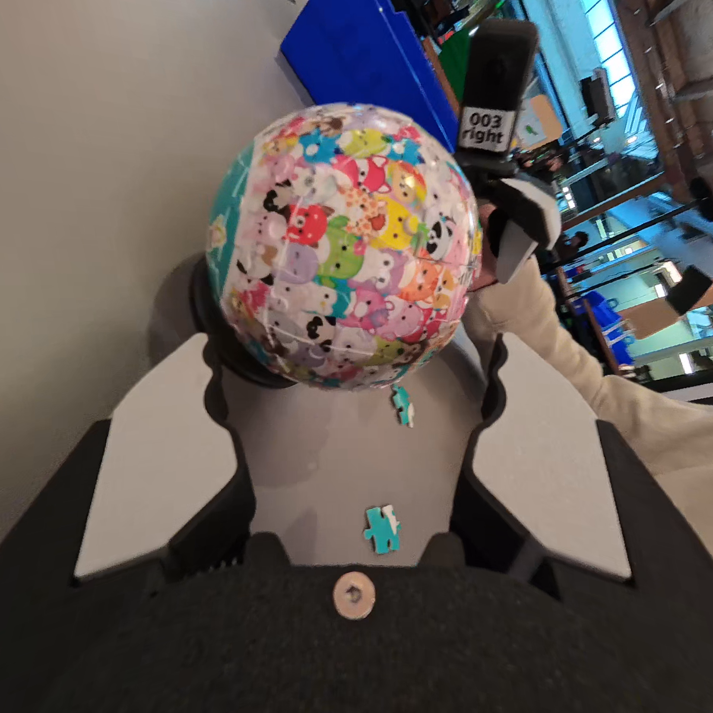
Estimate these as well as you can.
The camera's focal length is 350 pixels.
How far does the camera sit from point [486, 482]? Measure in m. approx. 0.069 m
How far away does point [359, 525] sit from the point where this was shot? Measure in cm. approx. 21.7 cm
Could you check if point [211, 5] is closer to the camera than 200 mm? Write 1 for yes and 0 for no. 0
